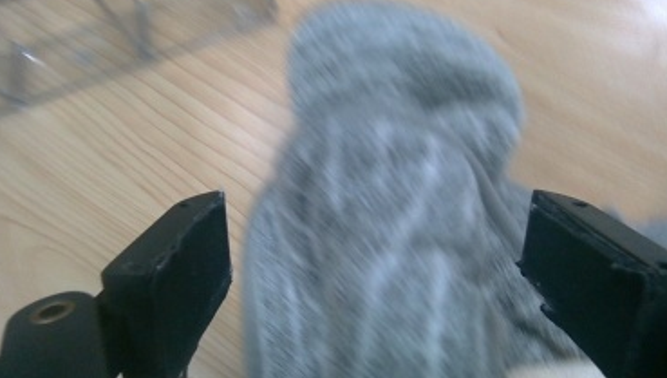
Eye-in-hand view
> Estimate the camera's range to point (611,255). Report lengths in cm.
6.8 cm from the camera.
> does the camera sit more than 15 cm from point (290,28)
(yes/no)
yes
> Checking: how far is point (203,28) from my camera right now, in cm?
The depth is 23.8 cm.
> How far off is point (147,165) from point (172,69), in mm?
Roughly 61 mm in a straight line.
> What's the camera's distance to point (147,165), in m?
The camera is 0.205 m from point (147,165).
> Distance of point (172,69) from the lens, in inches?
It's 9.0 in away.
